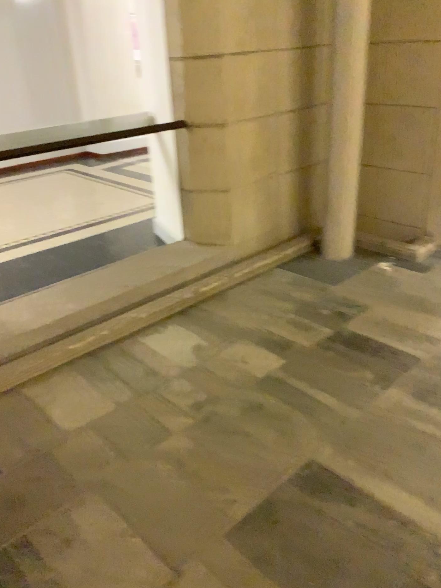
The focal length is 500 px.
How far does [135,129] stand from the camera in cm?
319

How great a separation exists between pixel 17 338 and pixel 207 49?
6.39ft

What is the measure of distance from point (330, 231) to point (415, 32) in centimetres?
136

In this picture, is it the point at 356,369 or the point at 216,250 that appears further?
the point at 216,250

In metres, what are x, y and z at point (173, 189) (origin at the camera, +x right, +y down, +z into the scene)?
(-0.35, -0.79, 3.80)

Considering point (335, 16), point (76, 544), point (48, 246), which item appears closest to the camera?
point (76, 544)

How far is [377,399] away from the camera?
2.12 metres

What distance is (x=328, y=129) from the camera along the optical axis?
358cm

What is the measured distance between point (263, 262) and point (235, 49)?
134 centimetres

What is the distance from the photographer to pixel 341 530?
1.57 meters

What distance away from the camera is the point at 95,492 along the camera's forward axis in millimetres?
1753

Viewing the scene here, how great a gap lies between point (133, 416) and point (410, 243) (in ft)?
8.00

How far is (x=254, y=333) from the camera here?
2.67 meters

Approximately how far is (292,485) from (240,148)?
7.06ft

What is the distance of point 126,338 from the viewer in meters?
2.68

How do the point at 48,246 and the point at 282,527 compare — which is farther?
the point at 48,246

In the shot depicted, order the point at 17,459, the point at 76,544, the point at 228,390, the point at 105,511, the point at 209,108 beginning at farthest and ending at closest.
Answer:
the point at 209,108 → the point at 228,390 → the point at 17,459 → the point at 105,511 → the point at 76,544

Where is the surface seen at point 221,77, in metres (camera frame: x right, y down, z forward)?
(0.00, -1.29, 2.99)

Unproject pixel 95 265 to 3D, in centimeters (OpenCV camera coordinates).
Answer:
(-99, -23, 398)

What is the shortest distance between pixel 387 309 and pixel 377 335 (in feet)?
0.94

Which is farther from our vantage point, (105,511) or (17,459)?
(17,459)

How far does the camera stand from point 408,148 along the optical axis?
11.3ft

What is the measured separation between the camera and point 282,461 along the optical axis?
6.04ft
